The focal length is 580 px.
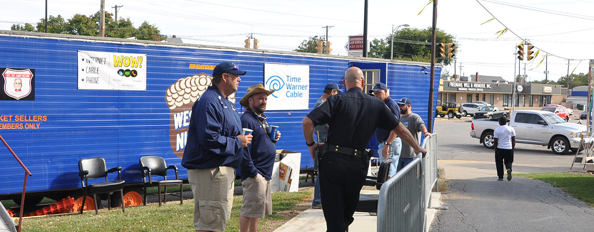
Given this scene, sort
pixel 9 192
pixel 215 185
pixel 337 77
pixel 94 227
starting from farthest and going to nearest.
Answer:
pixel 337 77 → pixel 9 192 → pixel 94 227 → pixel 215 185

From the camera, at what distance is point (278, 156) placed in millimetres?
10913

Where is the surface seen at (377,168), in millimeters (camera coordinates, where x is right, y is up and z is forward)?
(1798, -1181, 12817)

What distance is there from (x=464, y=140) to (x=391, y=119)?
909 inches

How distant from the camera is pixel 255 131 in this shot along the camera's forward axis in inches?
225

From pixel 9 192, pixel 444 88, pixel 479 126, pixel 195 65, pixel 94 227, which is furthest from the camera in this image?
pixel 444 88

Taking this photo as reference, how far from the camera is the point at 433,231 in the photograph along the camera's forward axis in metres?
7.38

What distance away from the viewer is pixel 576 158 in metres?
19.3

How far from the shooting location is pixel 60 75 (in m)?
8.98

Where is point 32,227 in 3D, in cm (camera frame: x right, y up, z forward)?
(-334, -141, 734)

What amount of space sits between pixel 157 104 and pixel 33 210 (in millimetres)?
2607

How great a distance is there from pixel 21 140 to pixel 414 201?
6.42 metres

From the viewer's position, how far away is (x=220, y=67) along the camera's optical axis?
476cm

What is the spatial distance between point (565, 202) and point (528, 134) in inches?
480

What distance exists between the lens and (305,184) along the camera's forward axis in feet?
42.1

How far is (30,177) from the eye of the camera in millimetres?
8685

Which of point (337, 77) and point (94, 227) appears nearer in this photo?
point (94, 227)

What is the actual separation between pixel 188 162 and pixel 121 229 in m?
2.97

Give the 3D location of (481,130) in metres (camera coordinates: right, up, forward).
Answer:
(7.48, -0.60, 23.26)

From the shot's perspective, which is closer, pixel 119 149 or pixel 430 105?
pixel 119 149

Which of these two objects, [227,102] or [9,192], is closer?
[227,102]

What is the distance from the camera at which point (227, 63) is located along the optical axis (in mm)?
4883

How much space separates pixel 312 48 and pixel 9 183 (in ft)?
172
